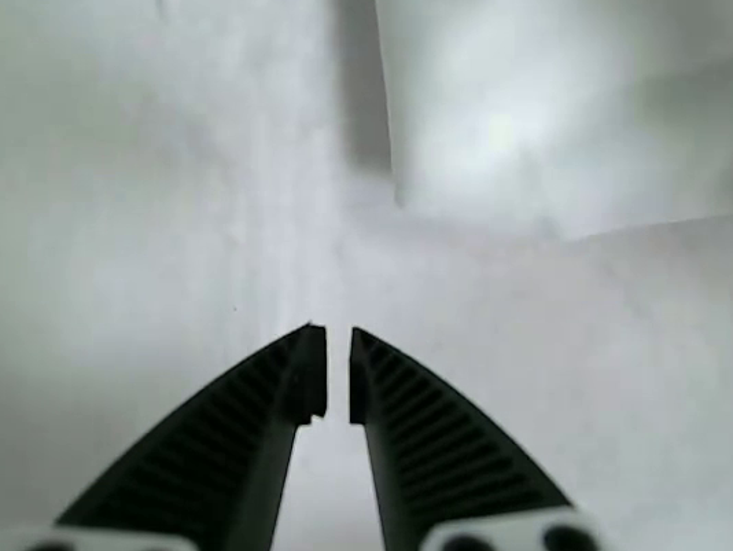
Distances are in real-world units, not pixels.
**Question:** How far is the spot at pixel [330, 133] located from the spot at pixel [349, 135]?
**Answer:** Roughly 0.6 cm in a straight line.

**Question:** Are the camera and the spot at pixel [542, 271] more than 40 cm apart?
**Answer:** no

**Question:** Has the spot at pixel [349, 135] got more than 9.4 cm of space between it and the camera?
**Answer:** yes

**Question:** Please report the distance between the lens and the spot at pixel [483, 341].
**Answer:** 19.3 cm from the camera.

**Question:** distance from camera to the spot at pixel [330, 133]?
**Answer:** Estimated at 17.6 cm.

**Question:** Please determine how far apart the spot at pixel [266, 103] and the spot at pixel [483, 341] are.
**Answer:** Estimated: 9.6 cm.

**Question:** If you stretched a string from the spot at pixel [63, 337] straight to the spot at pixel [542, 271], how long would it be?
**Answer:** Approximately 15.2 cm.

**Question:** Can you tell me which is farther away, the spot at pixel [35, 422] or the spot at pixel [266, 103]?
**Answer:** That's the spot at pixel [35, 422].

